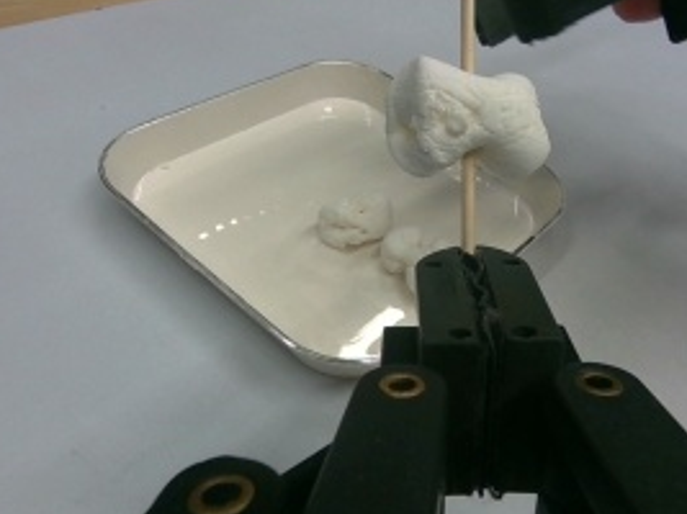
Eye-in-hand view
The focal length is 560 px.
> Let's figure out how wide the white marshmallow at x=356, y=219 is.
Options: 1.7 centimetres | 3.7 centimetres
1.7 centimetres
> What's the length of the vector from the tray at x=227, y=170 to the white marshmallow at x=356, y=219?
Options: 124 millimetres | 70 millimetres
70 millimetres
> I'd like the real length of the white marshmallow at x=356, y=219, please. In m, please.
0.030 metres
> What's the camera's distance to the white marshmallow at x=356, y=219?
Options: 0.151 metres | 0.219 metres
0.219 metres
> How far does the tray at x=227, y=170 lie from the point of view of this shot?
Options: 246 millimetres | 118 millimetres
246 millimetres
